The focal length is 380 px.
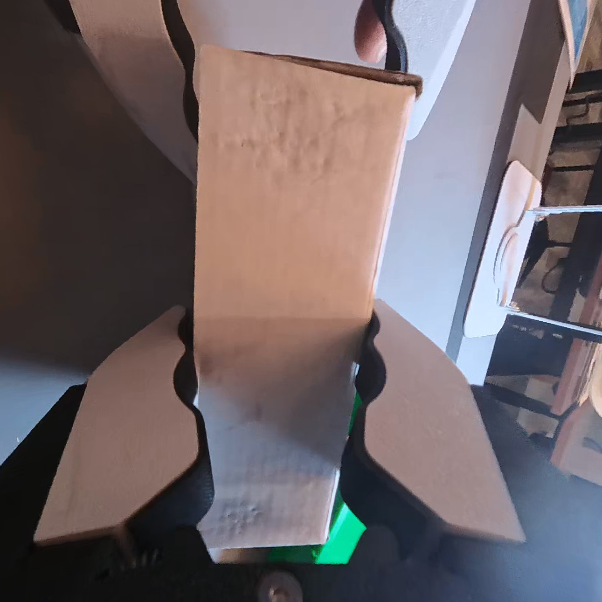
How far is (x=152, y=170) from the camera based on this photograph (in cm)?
17.8

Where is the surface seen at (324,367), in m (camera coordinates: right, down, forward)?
(0.007, 0.021, 0.113)

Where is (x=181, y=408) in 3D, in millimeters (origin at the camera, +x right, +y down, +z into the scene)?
(-27, 25, 80)

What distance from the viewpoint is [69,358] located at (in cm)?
16.5

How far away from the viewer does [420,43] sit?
107 millimetres

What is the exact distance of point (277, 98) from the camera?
92 millimetres

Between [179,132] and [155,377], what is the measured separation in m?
0.073

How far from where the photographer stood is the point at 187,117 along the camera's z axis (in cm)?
11.2

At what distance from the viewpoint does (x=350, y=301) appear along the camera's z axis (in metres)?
0.109

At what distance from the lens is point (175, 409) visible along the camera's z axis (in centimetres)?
8.0

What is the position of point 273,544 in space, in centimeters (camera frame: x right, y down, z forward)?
(-1.0, 8.8, 12.7)

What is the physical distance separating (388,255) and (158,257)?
0.697 ft

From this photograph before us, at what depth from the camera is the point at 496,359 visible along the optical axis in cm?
206.5

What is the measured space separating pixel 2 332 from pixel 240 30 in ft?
0.589

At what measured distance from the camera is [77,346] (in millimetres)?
167
